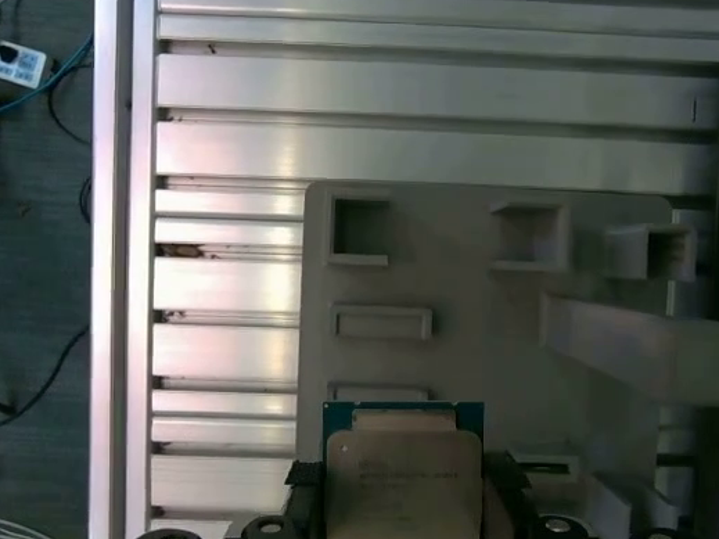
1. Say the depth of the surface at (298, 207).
32.4 cm
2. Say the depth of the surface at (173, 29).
32.1 cm
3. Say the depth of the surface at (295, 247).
32.6 cm
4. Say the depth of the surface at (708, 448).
31.6 cm
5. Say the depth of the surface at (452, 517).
14.3 cm
